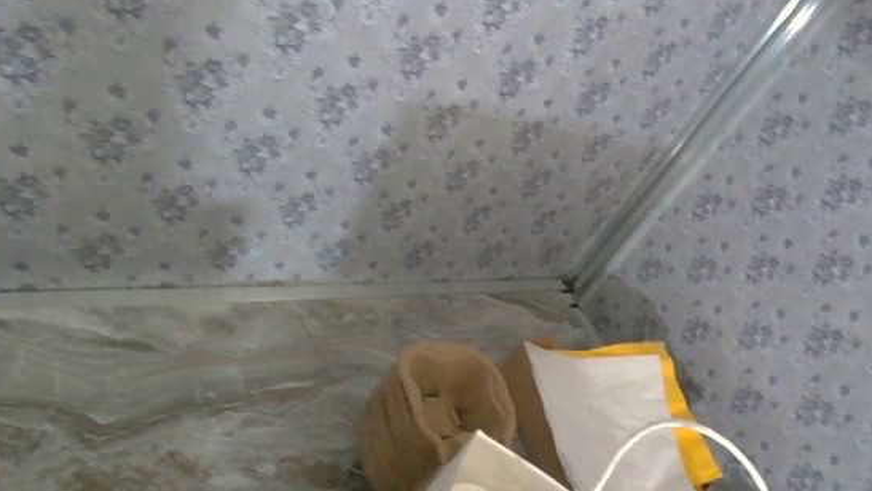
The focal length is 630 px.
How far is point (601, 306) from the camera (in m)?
1.003
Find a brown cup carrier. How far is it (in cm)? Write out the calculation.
Pixel: (440, 394)
Edge pixels: (361, 455), (498, 370)
Size in the image = √((498 − 361)² + (455 − 370)²) = 161 px
Actual size ≈ 14.1 cm
Depth = focal length × actual size ÷ size in the image = 630 × 14.1 ÷ 161 = 55.2 cm
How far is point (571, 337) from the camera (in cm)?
89.4
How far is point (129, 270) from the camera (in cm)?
60.8
